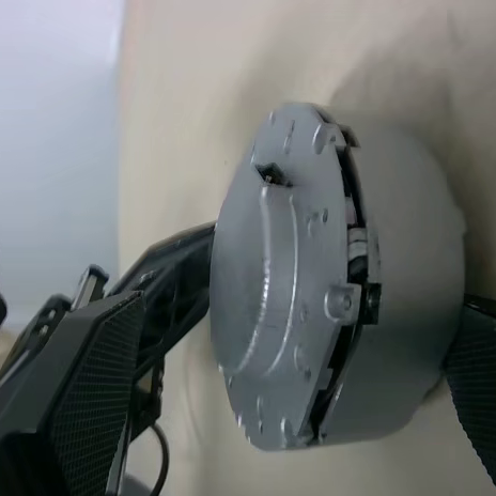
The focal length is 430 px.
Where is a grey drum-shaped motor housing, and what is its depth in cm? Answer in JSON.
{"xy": [338, 266], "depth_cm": 7.5}
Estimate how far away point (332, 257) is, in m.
0.077
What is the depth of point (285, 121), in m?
0.100
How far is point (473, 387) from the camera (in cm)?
7.8
